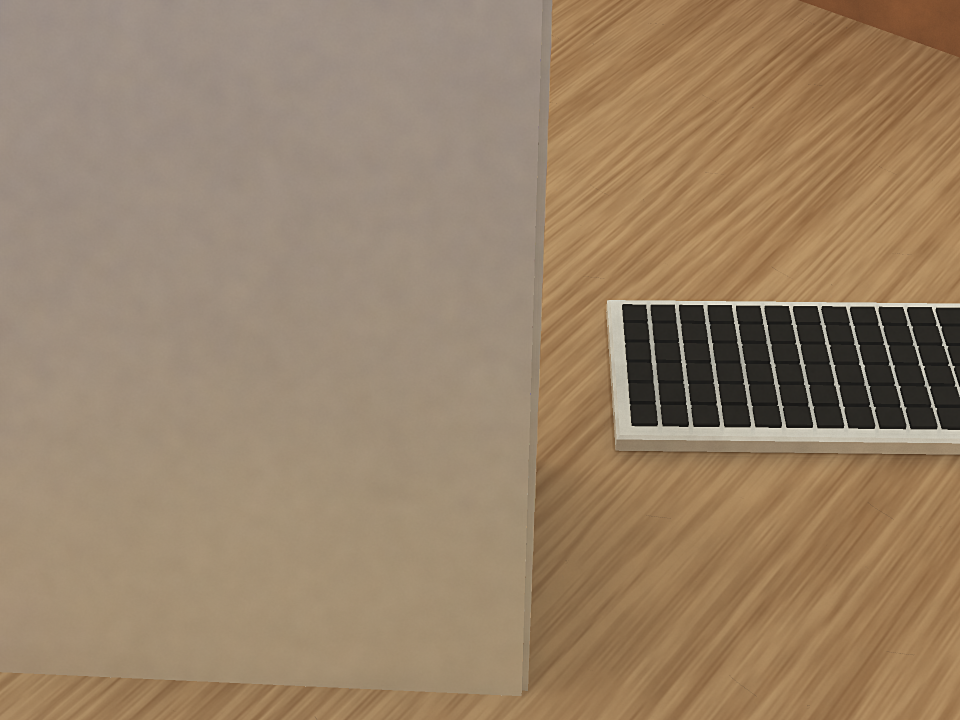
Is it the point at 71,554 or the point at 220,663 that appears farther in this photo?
the point at 220,663

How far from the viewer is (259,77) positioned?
52.8 cm

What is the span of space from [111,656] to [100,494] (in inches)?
5.12

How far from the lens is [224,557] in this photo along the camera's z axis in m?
0.716

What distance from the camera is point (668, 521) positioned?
870 millimetres

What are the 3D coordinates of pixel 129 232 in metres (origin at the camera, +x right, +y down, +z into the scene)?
(-0.138, -0.050, 0.580)

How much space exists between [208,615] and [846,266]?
53.0cm

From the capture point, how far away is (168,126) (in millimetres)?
545

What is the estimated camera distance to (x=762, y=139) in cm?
115.6

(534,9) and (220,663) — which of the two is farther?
(220,663)

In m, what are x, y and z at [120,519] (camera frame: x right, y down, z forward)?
(-0.171, 0.076, 0.701)

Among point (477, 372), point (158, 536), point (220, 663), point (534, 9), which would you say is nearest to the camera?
point (534, 9)

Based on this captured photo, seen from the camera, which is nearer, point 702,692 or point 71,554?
point 71,554

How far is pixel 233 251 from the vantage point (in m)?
0.584

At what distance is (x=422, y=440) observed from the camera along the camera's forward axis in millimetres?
652

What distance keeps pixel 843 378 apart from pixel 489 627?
0.320 m

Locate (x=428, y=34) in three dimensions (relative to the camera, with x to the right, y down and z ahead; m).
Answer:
(-0.018, -0.113, 0.512)

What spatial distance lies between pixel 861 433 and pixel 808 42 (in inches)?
18.89

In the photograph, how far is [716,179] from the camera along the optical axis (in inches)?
44.00

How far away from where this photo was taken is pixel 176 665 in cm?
78.0

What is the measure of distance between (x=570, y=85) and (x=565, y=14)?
11.4 cm

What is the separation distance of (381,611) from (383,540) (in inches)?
2.18

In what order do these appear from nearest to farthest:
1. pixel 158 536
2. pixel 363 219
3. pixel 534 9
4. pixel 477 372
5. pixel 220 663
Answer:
pixel 534 9, pixel 363 219, pixel 477 372, pixel 158 536, pixel 220 663
